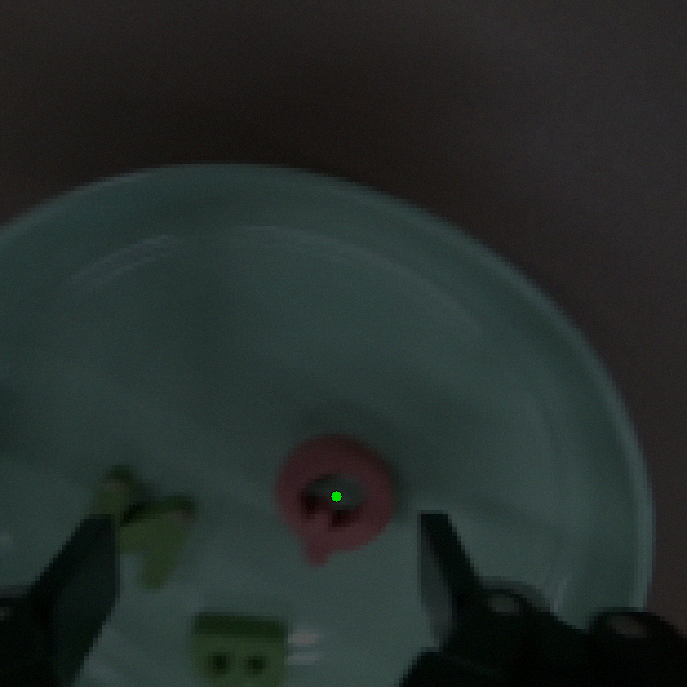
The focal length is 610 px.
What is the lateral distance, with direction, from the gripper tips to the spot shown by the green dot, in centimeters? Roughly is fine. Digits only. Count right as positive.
2
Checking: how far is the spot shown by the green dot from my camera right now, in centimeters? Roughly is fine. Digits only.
17
